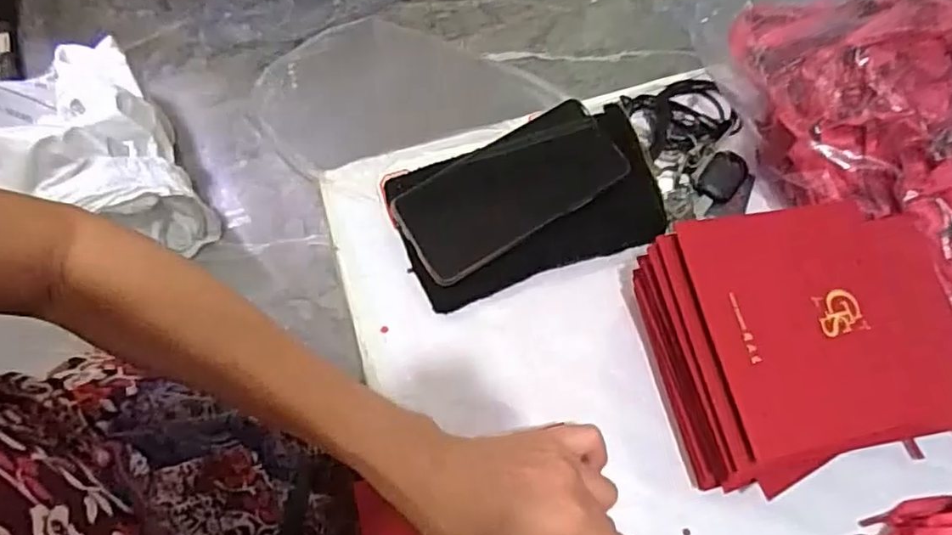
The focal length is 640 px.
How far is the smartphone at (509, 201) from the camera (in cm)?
47.2
